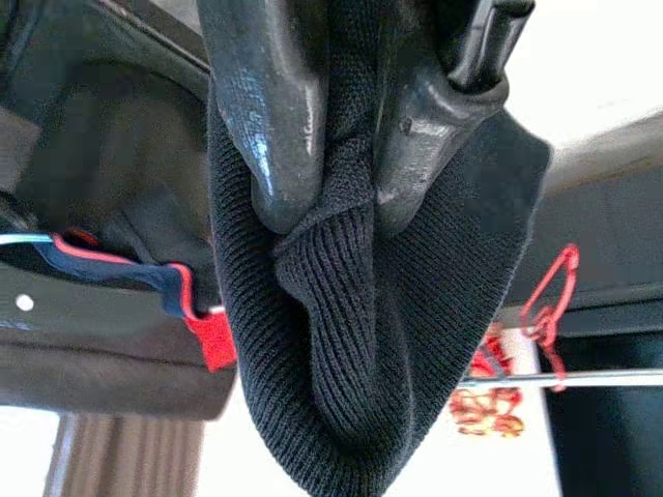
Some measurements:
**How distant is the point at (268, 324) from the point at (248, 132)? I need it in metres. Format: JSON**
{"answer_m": 0.035}

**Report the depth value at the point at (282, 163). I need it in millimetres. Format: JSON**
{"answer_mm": 67}

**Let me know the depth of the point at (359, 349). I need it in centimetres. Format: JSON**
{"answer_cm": 7.1}

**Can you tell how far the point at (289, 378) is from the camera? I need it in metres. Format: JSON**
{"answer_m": 0.074}

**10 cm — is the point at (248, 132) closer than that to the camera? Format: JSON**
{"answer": true}

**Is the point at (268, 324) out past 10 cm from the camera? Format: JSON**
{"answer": false}

